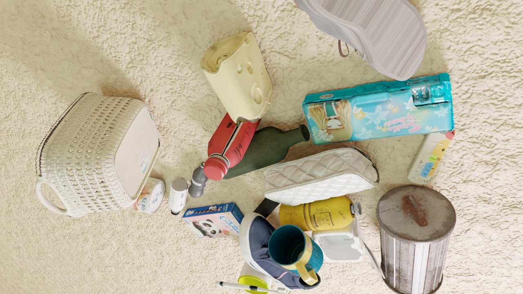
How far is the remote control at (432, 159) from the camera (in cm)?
64.8
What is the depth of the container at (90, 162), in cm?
72.8
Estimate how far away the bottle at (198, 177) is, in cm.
85.0
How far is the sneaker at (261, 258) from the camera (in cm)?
87.0
